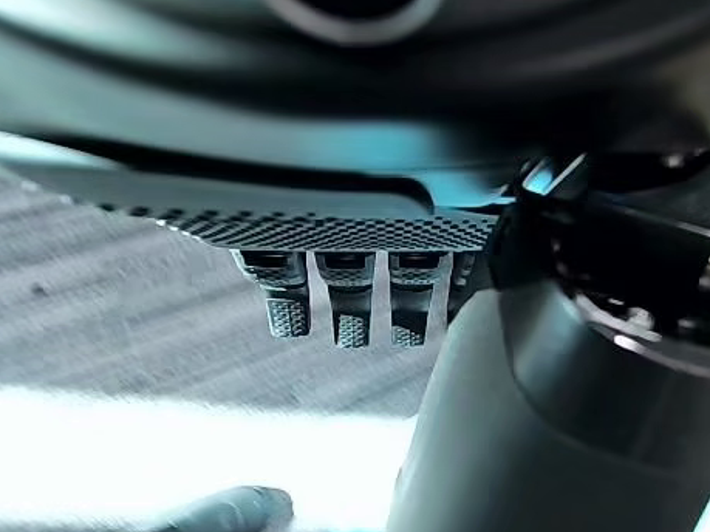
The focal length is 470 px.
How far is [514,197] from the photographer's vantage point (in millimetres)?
69

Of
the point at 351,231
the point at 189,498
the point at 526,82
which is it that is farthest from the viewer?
the point at 189,498

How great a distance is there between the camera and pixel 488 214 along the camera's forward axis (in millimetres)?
78

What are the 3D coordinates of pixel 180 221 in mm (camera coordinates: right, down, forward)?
(-30, -7, 86)

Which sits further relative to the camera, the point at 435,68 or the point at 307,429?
the point at 307,429

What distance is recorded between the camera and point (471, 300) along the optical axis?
0.233 ft

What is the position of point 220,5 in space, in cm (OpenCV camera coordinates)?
(-1.2, -2.4, 4.7)

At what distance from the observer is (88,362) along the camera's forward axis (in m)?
0.593

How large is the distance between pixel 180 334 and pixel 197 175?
586mm

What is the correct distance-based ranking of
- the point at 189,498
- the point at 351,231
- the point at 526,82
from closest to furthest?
the point at 526,82
the point at 351,231
the point at 189,498

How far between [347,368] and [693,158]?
22.72 inches

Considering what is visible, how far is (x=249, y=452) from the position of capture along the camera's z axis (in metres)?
0.568

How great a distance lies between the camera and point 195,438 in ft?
1.871

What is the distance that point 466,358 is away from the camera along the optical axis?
0.068m

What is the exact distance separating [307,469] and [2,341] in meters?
0.387

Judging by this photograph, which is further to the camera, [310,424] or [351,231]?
[310,424]

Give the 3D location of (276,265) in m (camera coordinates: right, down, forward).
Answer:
(-0.023, 0.000, 0.142)

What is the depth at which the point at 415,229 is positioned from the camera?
0.085 metres

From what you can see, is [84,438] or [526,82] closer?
[526,82]

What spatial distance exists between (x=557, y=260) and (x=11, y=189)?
2.520 ft

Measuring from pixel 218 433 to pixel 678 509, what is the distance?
0.583 metres

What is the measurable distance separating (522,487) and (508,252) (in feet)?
0.107

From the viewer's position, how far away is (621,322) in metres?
0.053
